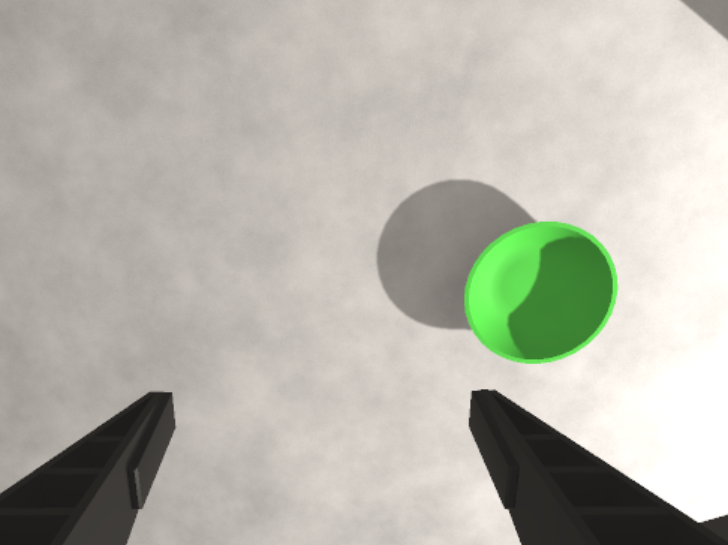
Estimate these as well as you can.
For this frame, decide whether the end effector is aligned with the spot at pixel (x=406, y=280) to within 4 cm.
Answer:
no
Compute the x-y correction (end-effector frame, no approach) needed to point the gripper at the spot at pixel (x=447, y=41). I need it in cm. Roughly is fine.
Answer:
8 cm to the right and 9 cm up
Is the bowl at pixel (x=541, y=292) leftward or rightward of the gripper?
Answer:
right
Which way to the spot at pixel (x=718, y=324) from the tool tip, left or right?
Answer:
right
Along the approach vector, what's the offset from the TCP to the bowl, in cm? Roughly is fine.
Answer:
about 30 cm
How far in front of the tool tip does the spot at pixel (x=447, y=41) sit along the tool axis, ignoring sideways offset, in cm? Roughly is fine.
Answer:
about 31 cm
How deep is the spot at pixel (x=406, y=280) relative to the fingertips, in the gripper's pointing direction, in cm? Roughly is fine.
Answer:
about 31 cm
